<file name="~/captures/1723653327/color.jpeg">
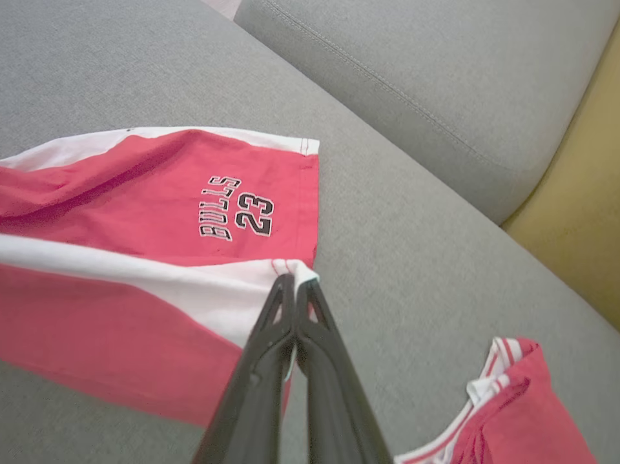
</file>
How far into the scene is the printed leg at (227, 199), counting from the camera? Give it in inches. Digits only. 10.6
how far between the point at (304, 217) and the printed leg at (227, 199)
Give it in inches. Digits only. 2.7
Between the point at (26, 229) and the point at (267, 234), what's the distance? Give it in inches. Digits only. 7.1
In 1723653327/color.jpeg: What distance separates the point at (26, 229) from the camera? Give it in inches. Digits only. 8.7
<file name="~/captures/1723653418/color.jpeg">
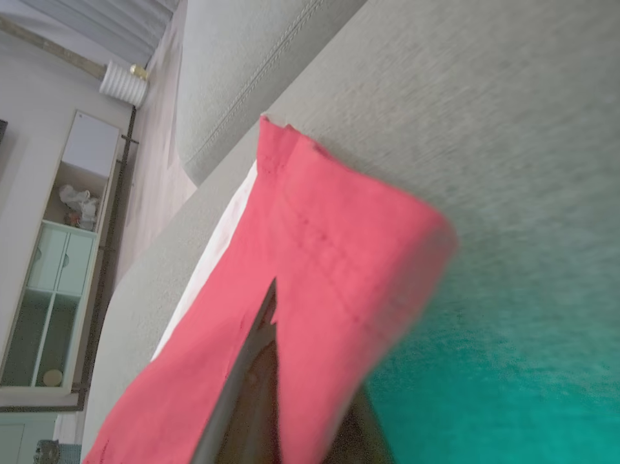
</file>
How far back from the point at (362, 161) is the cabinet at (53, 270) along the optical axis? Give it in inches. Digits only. 65.7
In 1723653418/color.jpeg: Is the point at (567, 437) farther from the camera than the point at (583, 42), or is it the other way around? point at (583, 42)
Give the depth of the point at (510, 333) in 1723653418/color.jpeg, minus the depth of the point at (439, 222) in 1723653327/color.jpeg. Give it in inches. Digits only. -10.0
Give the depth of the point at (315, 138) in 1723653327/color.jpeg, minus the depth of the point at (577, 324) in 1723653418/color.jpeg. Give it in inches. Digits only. 10.6
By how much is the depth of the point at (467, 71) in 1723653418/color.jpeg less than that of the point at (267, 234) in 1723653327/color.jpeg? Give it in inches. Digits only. 5.8
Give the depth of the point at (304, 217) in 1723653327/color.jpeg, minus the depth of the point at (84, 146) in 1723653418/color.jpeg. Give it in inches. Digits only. -78.7
